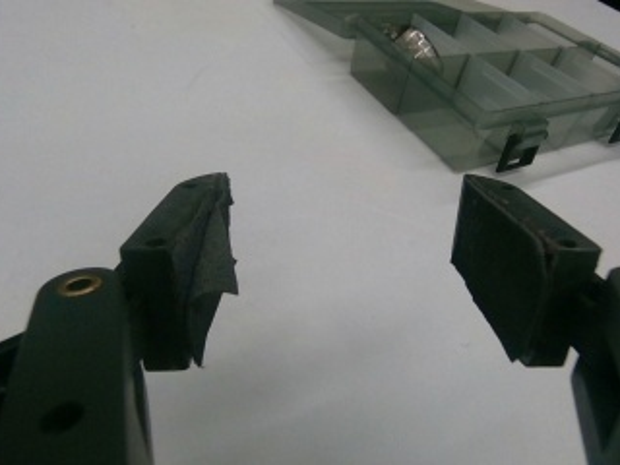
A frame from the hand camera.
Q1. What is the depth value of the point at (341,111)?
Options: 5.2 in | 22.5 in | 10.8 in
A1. 10.8 in

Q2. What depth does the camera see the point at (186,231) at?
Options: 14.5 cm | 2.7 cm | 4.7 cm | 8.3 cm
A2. 8.3 cm

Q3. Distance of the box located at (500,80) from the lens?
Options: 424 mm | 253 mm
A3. 253 mm

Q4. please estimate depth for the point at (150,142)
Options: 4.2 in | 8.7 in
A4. 8.7 in

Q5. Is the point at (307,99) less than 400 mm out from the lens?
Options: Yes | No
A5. Yes

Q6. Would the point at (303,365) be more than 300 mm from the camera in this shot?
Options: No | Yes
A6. No

